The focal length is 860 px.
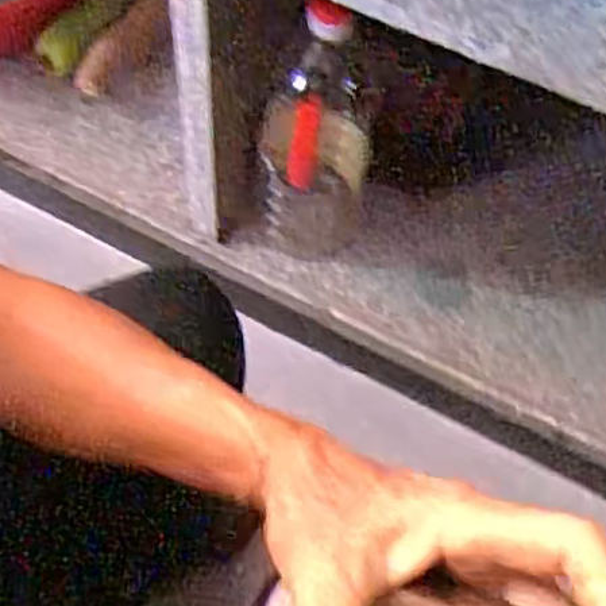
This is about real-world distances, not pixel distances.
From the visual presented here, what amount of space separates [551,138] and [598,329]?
22.1 cm

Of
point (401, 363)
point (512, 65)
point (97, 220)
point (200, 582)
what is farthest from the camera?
point (97, 220)

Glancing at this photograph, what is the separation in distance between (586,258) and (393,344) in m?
0.20

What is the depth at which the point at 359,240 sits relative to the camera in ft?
2.77

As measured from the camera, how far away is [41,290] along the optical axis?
377 mm

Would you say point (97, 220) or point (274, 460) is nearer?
point (274, 460)

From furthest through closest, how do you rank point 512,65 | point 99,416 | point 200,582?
point 200,582, point 512,65, point 99,416

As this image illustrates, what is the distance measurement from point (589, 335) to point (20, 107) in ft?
2.13

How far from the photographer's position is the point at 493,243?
836 millimetres

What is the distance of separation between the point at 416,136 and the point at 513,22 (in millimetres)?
229

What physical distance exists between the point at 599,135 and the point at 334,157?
0.23 metres

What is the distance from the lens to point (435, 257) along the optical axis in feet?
2.77

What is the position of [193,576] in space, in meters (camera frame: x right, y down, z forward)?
(-0.094, 0.236, 0.741)

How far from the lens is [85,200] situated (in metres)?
0.92

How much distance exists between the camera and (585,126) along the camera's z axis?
74.1 cm

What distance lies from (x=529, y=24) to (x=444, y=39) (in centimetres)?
5.7

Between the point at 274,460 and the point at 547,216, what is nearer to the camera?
the point at 274,460

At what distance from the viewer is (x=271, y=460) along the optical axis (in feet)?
1.02

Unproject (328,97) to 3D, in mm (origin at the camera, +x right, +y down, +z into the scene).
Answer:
(22, -175, 736)

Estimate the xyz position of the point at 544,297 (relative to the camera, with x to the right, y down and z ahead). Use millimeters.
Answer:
(237, -5, 860)

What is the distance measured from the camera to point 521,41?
1.750 feet

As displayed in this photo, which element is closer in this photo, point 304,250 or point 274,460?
point 274,460

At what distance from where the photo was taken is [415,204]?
818 mm
